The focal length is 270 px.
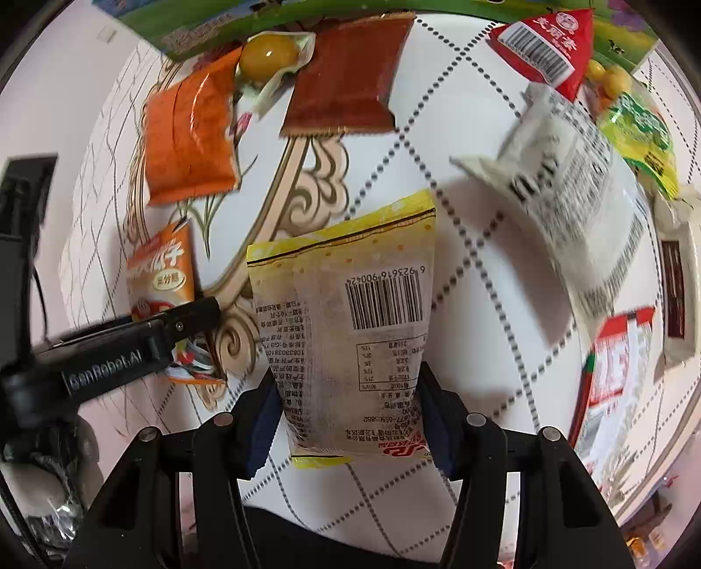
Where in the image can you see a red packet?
(543,44)

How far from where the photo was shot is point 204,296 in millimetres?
153

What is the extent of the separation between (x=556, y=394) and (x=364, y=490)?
0.416ft

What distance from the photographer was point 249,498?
0.577 ft

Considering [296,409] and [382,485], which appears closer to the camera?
[296,409]

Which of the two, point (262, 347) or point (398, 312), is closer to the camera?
point (398, 312)

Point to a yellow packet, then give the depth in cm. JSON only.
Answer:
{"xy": [346, 307], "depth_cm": 8.9}

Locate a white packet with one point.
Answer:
[565, 188]

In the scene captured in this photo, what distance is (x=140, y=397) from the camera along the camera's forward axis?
211 mm

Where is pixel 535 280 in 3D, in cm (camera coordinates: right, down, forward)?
(7.9, -0.7, 9.5)

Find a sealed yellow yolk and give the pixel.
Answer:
(267, 55)

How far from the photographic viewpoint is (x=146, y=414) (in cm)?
21.3

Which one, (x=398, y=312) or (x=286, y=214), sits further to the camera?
(x=286, y=214)

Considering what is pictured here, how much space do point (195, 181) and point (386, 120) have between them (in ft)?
0.415

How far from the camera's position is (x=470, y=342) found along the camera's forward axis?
10.7cm

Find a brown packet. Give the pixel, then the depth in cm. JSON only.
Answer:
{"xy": [346, 75], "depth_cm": 10.9}

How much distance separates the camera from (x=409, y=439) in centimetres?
9.3

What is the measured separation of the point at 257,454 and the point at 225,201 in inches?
5.40

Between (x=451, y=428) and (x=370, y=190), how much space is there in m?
0.099

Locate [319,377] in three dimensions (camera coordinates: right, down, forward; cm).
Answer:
(-1.1, 2.9, 9.6)

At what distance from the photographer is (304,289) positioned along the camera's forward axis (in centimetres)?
9.3

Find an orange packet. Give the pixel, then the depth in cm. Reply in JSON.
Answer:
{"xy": [189, 136], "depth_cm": 12.8}

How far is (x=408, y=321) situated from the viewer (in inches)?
3.28
